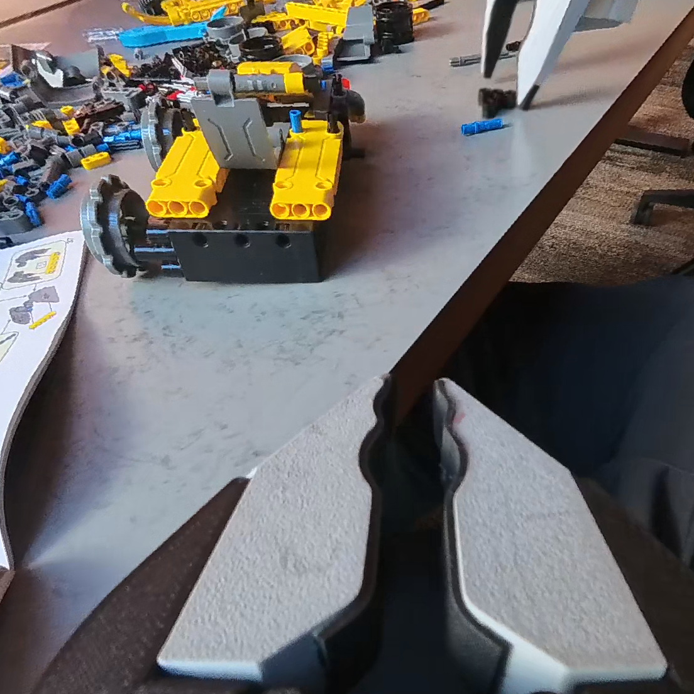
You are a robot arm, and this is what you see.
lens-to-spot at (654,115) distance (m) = 1.737
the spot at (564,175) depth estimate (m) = 0.276
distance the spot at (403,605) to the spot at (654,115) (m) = 2.094
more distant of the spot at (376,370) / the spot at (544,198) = spot at (544,198)
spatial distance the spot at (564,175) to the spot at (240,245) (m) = 0.176
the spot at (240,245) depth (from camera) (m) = 0.220
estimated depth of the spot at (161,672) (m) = 0.062
